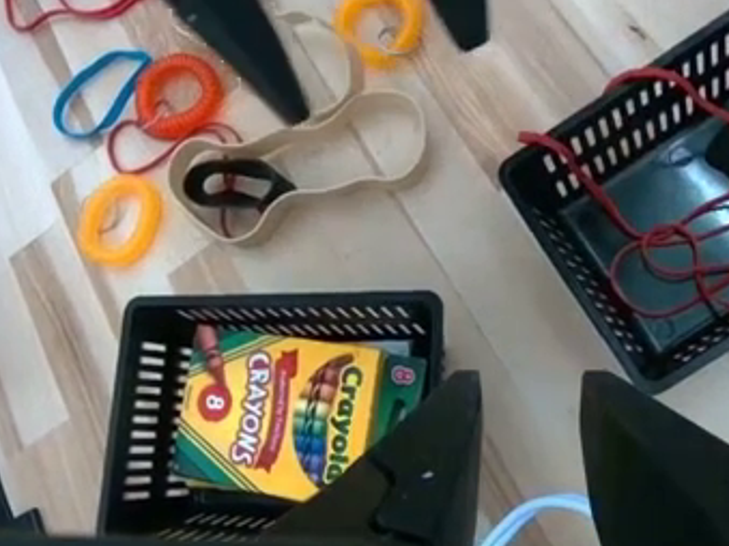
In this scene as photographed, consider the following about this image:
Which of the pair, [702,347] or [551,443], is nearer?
[702,347]

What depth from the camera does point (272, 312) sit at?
0.325 meters

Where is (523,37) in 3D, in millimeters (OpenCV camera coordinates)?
(83, -122, 355)

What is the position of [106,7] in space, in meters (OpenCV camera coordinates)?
(-0.160, -0.167, 0.467)

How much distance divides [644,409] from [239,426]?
26.8 centimetres

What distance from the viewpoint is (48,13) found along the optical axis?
0.483 m

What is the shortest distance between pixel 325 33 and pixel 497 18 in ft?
0.322

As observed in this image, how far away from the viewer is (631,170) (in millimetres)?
315

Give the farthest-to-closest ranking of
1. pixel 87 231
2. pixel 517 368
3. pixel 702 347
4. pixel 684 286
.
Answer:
pixel 87 231
pixel 517 368
pixel 684 286
pixel 702 347

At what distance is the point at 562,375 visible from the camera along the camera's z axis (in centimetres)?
31.2

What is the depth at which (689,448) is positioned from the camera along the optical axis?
71 millimetres

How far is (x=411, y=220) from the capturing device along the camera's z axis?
357 mm

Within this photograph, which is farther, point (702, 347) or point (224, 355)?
point (224, 355)

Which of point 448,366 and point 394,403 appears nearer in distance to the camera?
point 394,403

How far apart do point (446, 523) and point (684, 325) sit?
10.24 inches

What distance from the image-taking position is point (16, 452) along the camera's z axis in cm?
41.9

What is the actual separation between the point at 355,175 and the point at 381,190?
18 mm

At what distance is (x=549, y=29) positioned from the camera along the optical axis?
35.0 centimetres

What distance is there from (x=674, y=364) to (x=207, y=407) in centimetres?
21.0

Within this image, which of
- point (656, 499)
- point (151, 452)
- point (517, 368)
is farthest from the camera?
point (151, 452)

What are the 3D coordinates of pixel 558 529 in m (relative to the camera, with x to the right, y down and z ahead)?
(0.086, 0.114, 0.298)

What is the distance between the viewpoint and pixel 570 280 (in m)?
0.265

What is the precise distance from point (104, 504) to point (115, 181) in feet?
0.617
